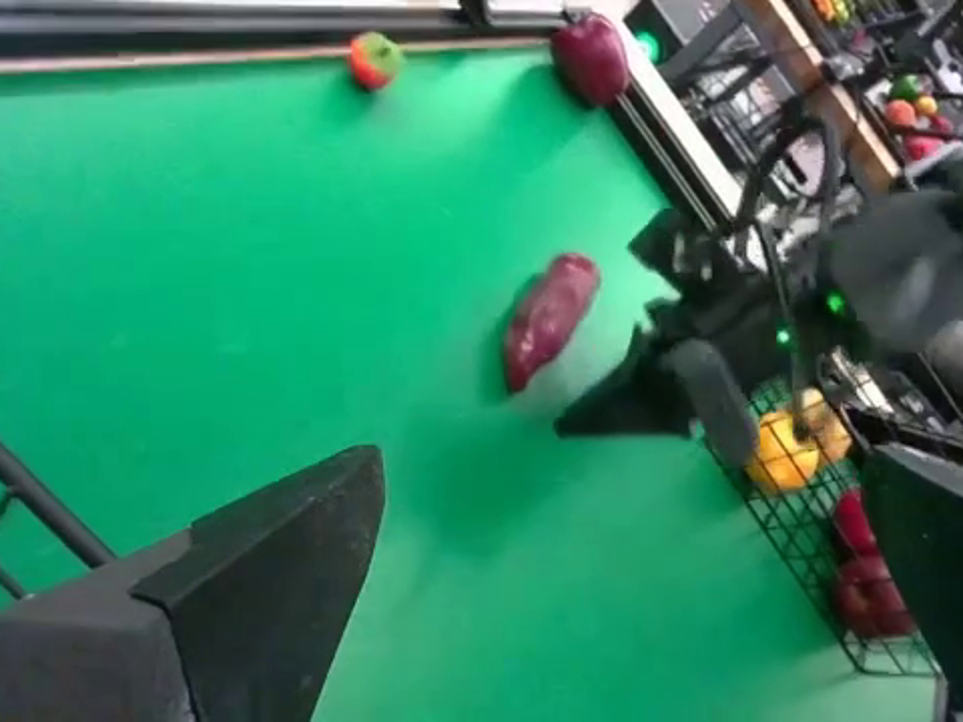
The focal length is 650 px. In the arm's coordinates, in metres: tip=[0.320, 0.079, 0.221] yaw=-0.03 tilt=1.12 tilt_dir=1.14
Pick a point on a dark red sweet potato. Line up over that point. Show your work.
Dark red sweet potato: at (552, 317)
Where the gripper would land: (234, 682)
Error right in the image ≈ 0.127 m
Error up in the image ≈ 0.233 m
Image right, in the arm's axes = (cos(yaw), sin(yaw)) = (cos(-0.03), sin(-0.03)) = (1.000, -0.030)
Image up, in the arm's axes = (-sin(yaw), cos(yaw)) = (0.030, 1.000)
Move = error right × image right + error up × image up = 0.127 × (1.000, -0.030) + 0.233 × (0.030, 1.000) = (0.134, 0.229) m
Goal = tip + move = (0.320, 0.079) + (0.134, 0.229) = (0.454, 0.308) m
Distance to move = √(0.134² + 0.229²) = 0.265 m
Lined up already (within 0.02 m)? 0.265 ≥ 0.02, so no
